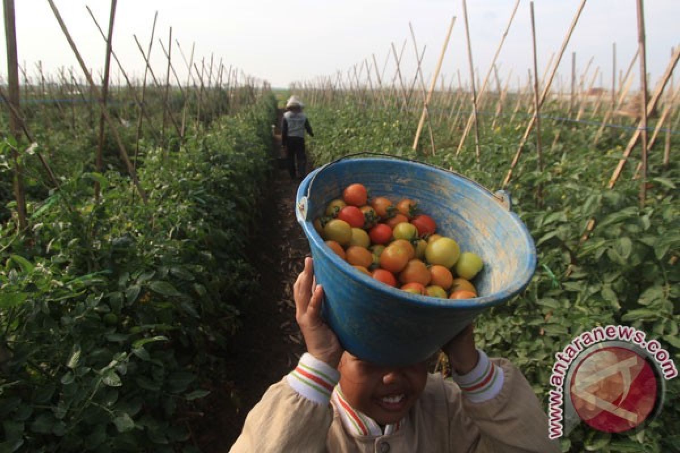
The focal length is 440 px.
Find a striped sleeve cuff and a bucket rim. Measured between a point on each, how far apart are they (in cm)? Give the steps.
Striped sleeve cuff: at (313, 379), depth ~ 56.1 cm
Bucket rim: at (406, 295), depth ~ 47.1 cm
Difference across the image ~ 16.2 cm
Depth difference = 56.1 - 47.1 = 9.0 cm
Total distance = sqrt(difference across the image**2 + depth difference**2) = sqrt(16.2**2 + 9.0**2) = 18.5 cm
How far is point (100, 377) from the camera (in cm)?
70.0
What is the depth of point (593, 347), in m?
0.69
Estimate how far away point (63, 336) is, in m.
0.77
